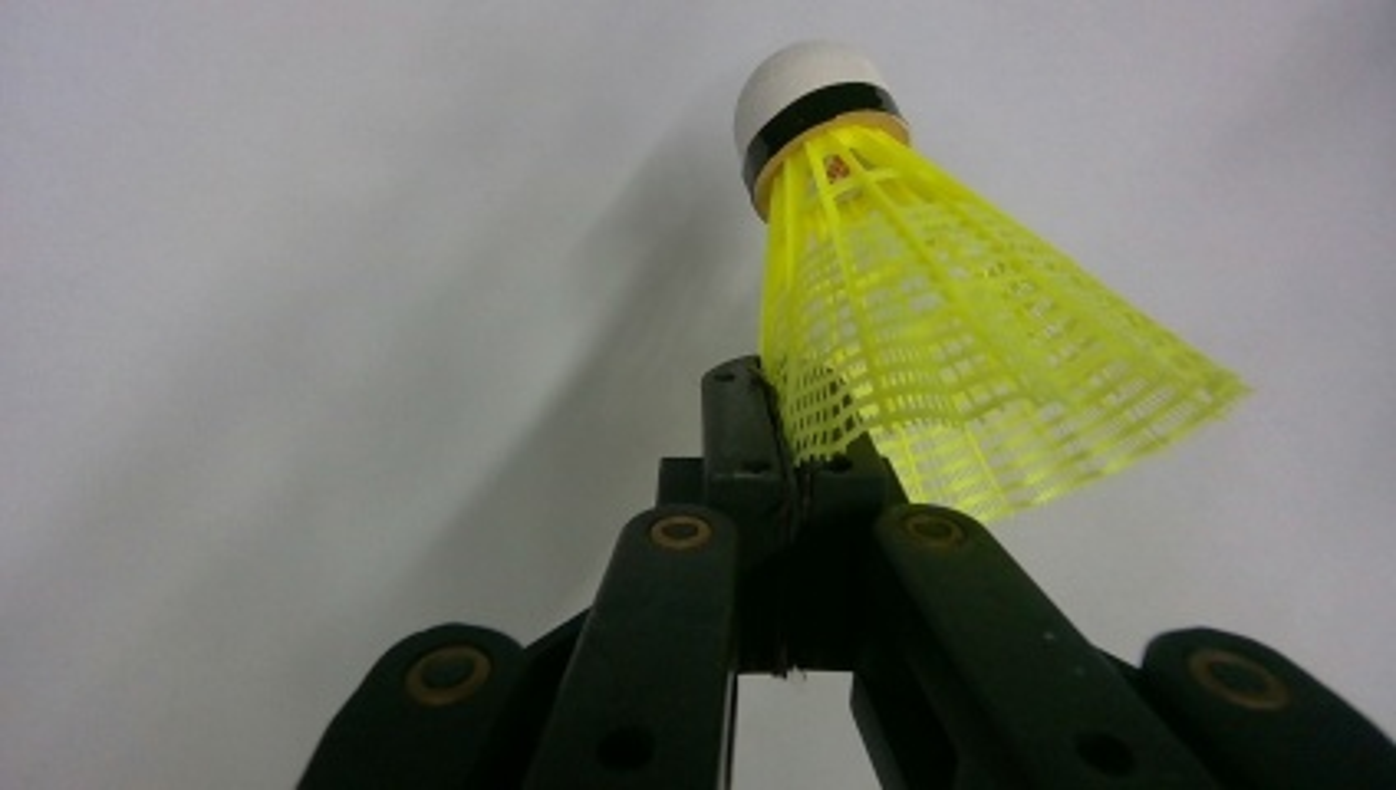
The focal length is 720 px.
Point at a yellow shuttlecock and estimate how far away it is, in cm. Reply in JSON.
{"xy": [953, 347], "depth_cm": 8.7}
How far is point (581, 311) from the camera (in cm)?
15.9
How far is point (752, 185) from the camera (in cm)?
10.1
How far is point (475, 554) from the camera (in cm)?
15.2
